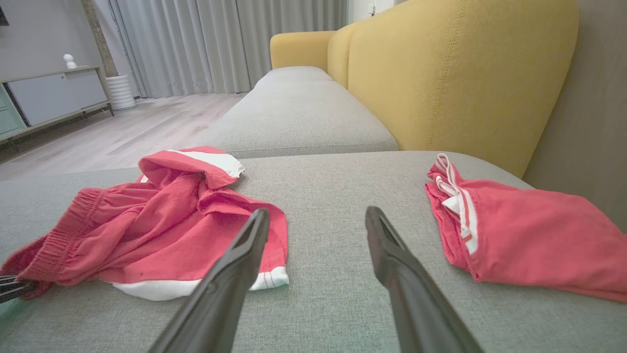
Could you estimate how much farther the surface at (543,21) is from the camera than the surface at (521,306)? About 25.6 cm
Okay, the surface at (211,189) versus the surface at (180,109): which one's closer to the camera? The surface at (211,189)
Estimate depth: the surface at (375,329). About 16.7 cm
Could you estimate how far the surface at (117,39) is from the camera? About 288.0 cm
